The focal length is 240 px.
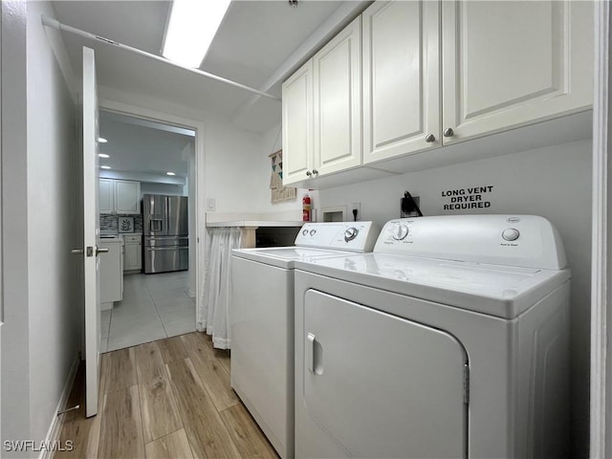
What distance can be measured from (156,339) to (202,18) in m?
2.53

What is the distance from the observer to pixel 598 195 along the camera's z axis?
39 cm

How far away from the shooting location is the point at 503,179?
106 centimetres

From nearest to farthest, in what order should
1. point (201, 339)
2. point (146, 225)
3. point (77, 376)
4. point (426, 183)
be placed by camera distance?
1. point (426, 183)
2. point (77, 376)
3. point (201, 339)
4. point (146, 225)

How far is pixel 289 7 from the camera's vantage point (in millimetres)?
1353

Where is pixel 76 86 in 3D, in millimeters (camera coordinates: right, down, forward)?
(-1844, -1146, 1959)

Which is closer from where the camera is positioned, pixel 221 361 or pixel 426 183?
pixel 426 183

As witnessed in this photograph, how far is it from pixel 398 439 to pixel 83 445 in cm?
151

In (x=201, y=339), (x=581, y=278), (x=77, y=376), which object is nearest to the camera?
(x=581, y=278)

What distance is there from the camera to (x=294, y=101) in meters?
1.74

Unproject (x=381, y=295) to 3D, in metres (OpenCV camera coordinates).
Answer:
(0.21, 0.18, 0.68)

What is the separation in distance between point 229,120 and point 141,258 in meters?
4.62

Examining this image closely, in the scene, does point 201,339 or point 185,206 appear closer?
point 201,339

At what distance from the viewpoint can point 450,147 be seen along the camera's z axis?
1.00 metres

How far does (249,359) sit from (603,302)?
1.35 m

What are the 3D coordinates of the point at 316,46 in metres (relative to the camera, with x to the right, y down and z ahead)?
(0.07, -1.14, 1.53)

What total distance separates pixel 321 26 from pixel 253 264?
4.78ft

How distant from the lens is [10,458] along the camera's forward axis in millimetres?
811

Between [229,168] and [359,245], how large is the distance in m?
1.99

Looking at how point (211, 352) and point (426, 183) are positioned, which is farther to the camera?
point (211, 352)

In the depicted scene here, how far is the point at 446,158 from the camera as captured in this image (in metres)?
1.13

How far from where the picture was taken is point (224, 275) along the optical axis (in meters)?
2.10

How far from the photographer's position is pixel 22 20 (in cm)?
86
